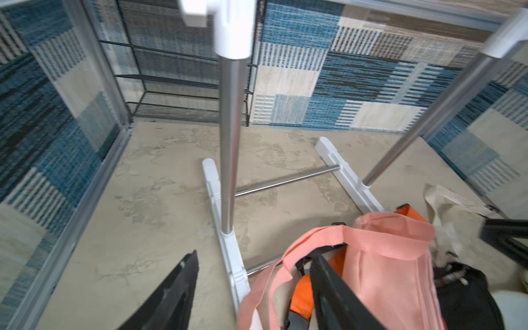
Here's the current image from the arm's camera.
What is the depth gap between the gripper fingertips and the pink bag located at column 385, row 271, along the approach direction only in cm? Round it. Something like 14 centimeters.
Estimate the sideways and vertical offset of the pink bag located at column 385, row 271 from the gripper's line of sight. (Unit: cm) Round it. 22 centimeters right and 21 centimeters down to line up with the pink bag located at column 385, row 271.
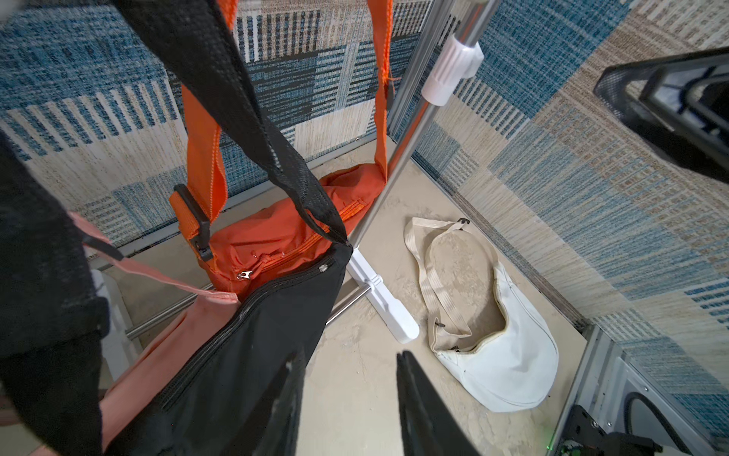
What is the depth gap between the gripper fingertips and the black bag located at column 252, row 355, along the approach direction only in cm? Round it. Something like 12 centimeters.
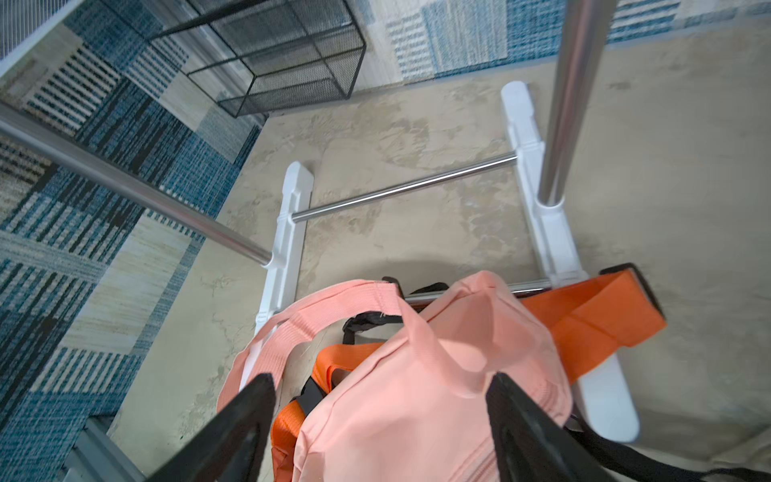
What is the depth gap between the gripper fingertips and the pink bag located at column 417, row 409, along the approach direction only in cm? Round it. Something like 9 centimeters.
